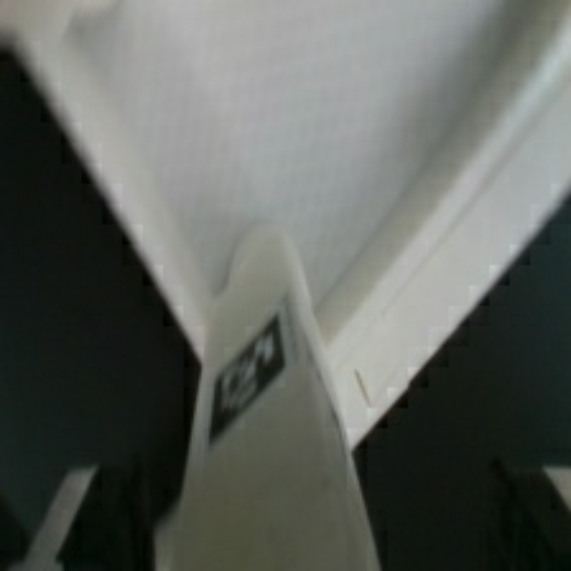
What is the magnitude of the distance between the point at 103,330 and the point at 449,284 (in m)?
0.144

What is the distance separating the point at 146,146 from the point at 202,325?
48 millimetres

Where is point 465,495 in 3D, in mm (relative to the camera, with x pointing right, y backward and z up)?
(90, -207, -62)

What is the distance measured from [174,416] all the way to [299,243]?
7.3cm

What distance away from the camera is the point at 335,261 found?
0.178m

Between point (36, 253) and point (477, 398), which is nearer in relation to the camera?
point (36, 253)

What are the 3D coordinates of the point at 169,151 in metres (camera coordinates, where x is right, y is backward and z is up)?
(-0.049, -0.164, 0.030)

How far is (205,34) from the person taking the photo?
0.519 ft

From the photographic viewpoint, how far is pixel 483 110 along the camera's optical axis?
0.150 m

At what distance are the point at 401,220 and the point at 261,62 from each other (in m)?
0.067

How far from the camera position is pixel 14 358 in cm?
17.4

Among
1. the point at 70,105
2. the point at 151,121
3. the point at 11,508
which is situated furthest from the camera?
the point at 11,508

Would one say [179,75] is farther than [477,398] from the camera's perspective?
No

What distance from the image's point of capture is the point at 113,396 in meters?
0.181

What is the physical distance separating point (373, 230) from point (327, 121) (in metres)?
0.034

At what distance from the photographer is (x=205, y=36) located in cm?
15.8

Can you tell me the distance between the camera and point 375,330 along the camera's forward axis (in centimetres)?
15.7

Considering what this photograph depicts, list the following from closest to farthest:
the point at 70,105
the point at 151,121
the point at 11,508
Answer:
the point at 70,105
the point at 151,121
the point at 11,508

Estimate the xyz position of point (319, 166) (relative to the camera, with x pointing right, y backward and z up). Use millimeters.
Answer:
(13, -171, 27)

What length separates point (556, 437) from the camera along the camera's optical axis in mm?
207

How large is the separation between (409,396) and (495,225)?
0.063m

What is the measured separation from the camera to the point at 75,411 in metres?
0.180
